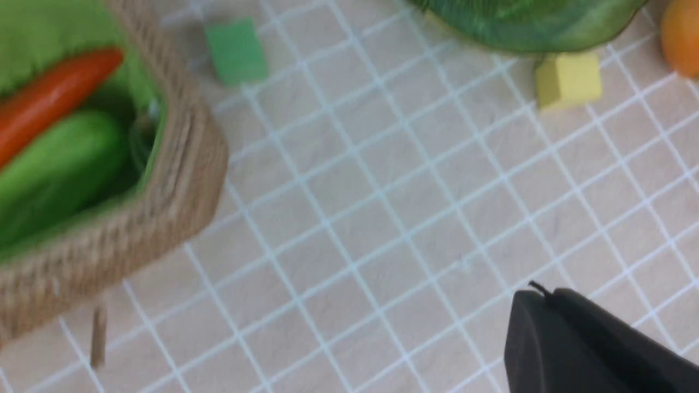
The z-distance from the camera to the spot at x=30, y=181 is 0.29 m.
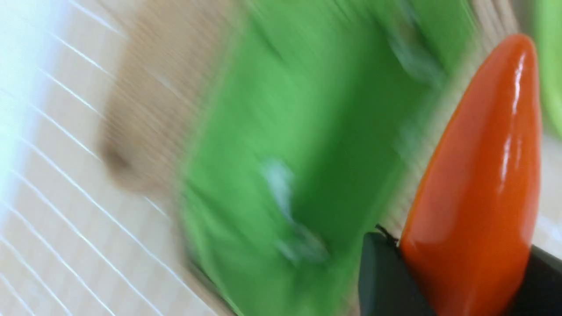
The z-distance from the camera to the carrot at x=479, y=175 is 0.08 m.
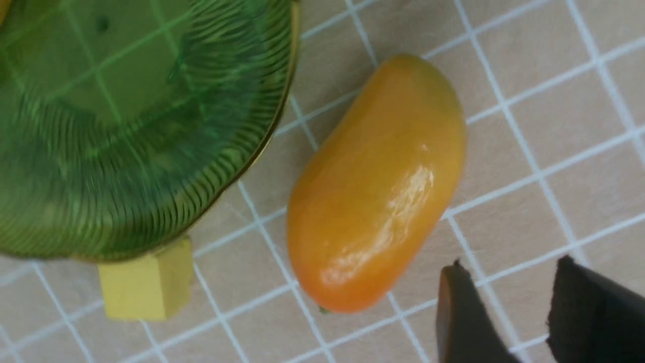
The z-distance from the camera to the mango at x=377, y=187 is 0.20 m.
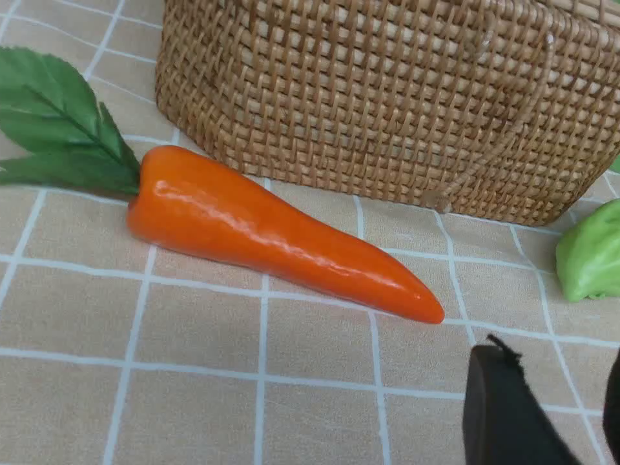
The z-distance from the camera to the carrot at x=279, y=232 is 0.24 m.
